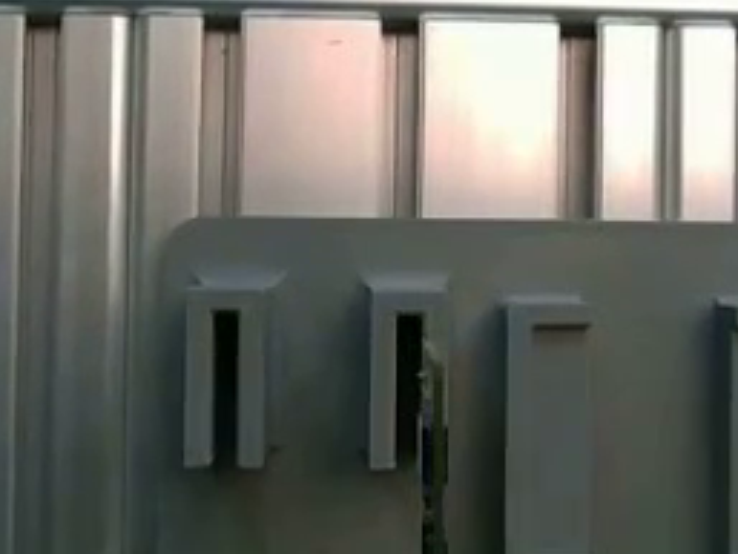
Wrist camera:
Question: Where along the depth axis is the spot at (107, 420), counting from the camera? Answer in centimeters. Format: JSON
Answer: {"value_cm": 24.9}

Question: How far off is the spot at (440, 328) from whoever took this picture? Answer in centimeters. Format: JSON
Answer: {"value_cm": 22.7}

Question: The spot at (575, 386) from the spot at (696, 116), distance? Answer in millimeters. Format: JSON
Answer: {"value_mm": 67}

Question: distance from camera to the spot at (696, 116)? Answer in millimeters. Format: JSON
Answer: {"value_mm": 252}

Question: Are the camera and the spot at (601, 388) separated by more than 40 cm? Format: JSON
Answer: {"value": false}

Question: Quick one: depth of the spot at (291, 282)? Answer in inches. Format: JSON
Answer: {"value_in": 9.6}

